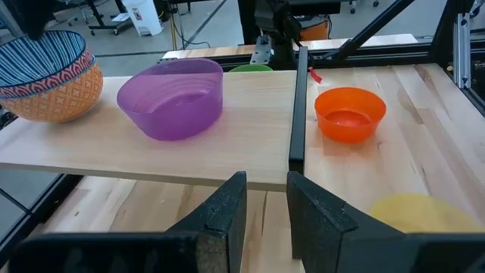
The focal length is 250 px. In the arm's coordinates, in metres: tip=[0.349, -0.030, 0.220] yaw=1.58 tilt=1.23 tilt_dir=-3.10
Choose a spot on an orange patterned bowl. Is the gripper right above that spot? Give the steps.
Orange patterned bowl: at (65, 96)
Where the gripper would land: below the picture
Gap right in the picture ≈ -0.222 m
Gap up in the picture ≈ 0.176 m
Picture right, in the arm's axes = (cos(yaw), sin(yaw)) = (cos(1.58), sin(1.58)) = (-0.009, 1.000)
Picture up, in the arm's axes = (-sin(yaw), cos(yaw)) = (-1.000, -0.009)
Move = gap right × picture right + gap up × picture up = -0.222 × (-0.009, 1.000) + 0.176 × (-1.000, -0.009) = (-0.174, -0.224) m
Goal = tip + move = (0.349, -0.030) + (-0.174, -0.224) = (0.175, -0.254) m
Distance to move = √((-0.174)² + (-0.224)²) = 0.284 m
Lined up (within 0.02 m)? 0.284 ≥ 0.02, so no
